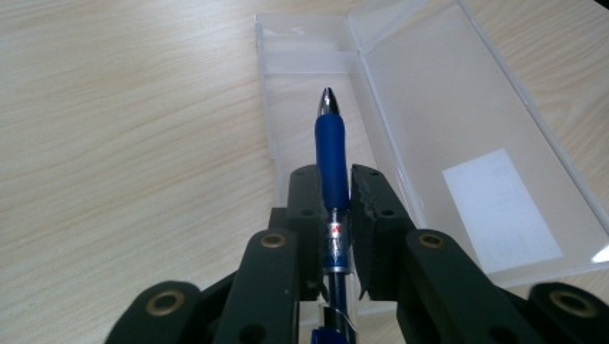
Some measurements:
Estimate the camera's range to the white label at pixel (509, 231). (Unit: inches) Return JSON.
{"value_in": 5.7}
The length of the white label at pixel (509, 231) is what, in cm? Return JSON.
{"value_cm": 5.4}
